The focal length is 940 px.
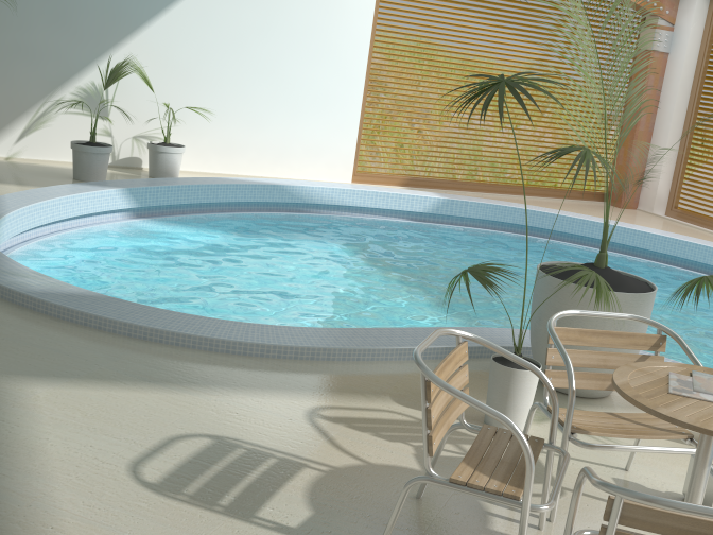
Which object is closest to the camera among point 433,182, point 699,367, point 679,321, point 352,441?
point 699,367

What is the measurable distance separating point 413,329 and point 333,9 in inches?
254

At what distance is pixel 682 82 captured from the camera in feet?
41.3

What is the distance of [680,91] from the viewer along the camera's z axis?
1262 cm

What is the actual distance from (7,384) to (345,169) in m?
7.80

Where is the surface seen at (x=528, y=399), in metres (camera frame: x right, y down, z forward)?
(0.83, 0.63, 4.49)

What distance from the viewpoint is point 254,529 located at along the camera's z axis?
3.33 metres

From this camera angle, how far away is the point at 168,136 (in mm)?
10318

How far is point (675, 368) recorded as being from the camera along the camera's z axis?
3.40 m

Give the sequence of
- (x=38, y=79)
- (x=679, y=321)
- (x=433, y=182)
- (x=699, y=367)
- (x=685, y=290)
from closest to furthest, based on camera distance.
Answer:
(x=699, y=367), (x=685, y=290), (x=679, y=321), (x=38, y=79), (x=433, y=182)

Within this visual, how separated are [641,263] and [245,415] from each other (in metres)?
7.45

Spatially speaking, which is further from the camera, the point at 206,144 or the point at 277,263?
the point at 206,144

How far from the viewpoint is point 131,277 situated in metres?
7.26

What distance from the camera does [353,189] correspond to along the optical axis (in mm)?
11001

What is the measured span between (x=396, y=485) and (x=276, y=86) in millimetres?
8001

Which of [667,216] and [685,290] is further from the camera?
[667,216]

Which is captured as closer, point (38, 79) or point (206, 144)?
point (38, 79)

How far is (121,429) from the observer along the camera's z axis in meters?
3.99

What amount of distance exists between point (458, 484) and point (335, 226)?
24.3 ft

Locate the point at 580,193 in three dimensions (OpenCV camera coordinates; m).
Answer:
(3.22, -1.06, 13.44)

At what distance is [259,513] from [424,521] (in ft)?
2.04

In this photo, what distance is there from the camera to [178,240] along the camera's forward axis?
870 cm

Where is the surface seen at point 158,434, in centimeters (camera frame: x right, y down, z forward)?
(-83, 70, 398)
